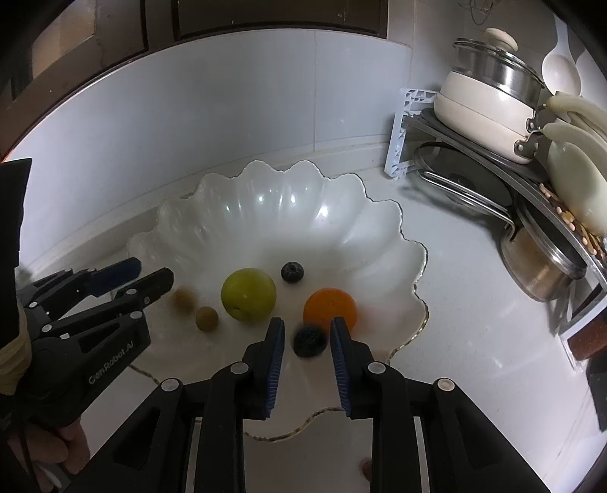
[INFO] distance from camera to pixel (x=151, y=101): 7.2 in
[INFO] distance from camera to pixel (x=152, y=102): 7.3 in
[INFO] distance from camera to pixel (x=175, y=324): 7.6 in
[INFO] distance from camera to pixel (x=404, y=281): 7.3 in
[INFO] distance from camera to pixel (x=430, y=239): 11.3 in
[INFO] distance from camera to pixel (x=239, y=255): 10.2 in
